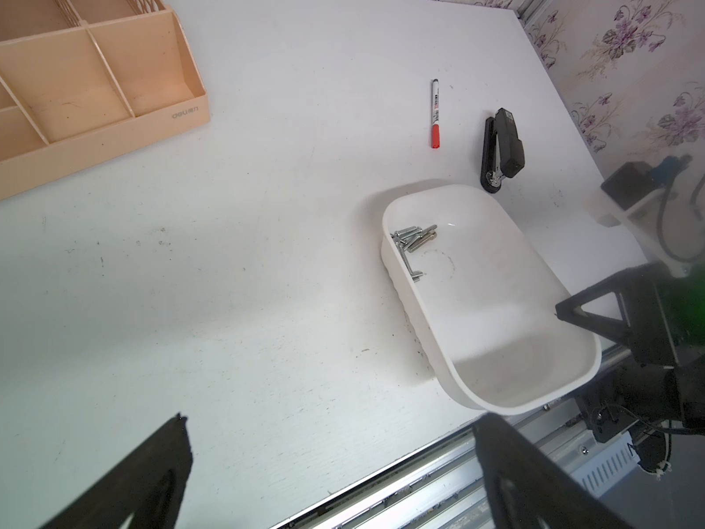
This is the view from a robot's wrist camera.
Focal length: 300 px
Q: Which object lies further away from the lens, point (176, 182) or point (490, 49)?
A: point (490, 49)
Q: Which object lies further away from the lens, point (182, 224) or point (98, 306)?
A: point (182, 224)
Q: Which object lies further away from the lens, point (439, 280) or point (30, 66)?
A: point (439, 280)
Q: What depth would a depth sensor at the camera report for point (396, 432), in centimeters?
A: 34.6 cm
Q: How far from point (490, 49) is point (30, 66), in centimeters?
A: 74.9 cm
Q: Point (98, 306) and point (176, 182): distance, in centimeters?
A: 15.1 cm
